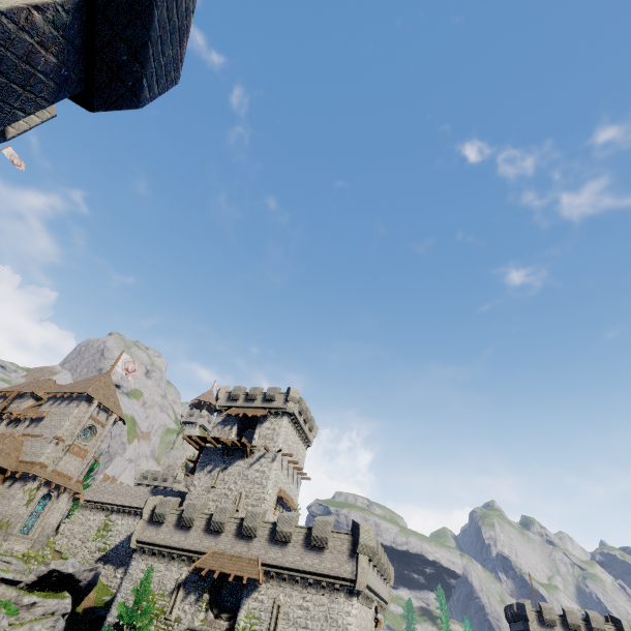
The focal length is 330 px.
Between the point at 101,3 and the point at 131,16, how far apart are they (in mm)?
344

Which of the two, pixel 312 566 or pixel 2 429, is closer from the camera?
pixel 312 566

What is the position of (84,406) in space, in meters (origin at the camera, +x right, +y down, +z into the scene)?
(-27.34, 10.75, 38.64)

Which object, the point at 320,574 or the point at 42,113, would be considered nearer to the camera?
the point at 42,113

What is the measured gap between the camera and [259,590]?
24501mm

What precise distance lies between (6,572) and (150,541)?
1301 centimetres

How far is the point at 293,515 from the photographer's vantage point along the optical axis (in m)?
26.7

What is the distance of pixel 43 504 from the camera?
3391 centimetres

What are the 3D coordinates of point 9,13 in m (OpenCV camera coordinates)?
(-2.23, -2.20, 2.44)

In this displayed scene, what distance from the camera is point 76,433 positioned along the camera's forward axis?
36837 millimetres

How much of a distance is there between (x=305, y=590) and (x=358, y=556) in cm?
457

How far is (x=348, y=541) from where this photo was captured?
81.9 ft

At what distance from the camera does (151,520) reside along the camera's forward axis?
2965 cm

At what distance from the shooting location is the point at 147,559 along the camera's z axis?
27856mm

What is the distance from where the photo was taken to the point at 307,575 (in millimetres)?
24182

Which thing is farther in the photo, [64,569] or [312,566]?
[64,569]

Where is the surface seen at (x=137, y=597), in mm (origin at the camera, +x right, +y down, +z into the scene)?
(-12710, 20061, 23012)

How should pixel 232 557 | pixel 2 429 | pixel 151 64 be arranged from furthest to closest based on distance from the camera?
pixel 2 429
pixel 232 557
pixel 151 64

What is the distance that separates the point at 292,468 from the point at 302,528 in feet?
49.1

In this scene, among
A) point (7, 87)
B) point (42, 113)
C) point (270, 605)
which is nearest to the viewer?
point (7, 87)

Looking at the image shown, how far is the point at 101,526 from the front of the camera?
44381 mm

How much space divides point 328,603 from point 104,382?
36.8 meters

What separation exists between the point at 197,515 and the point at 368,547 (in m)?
15.0
